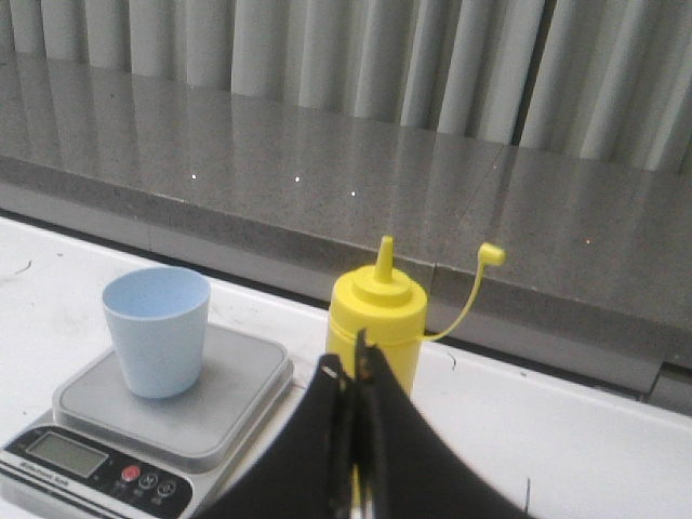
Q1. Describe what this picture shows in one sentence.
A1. A light blue cup sits on a digital scale next to a yellow squeeze bottle with its cap hanging off to the side, with dark gripper fingers in the foreground.

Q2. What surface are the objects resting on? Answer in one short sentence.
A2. They are on a white surface in front of a raised grey ledge.

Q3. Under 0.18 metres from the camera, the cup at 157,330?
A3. no

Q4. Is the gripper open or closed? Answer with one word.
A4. Closed

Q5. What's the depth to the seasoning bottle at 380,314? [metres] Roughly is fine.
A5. 0.32

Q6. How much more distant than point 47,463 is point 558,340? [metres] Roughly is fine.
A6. 0.17

